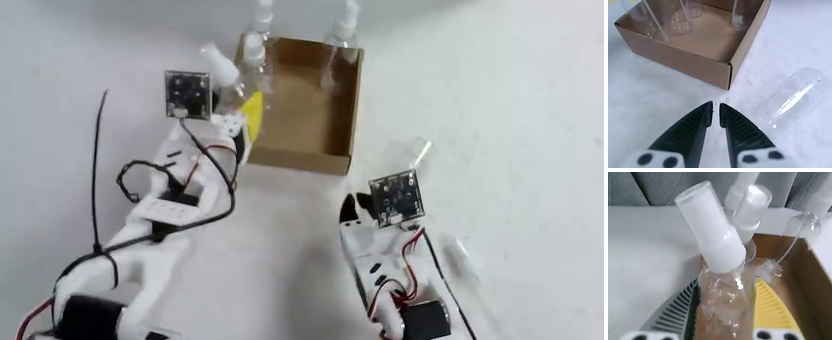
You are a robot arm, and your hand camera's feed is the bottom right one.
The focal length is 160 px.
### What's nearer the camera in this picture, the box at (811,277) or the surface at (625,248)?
The box at (811,277)

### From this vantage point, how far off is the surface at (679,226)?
37.8 cm

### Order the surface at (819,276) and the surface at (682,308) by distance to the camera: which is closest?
The surface at (682,308)

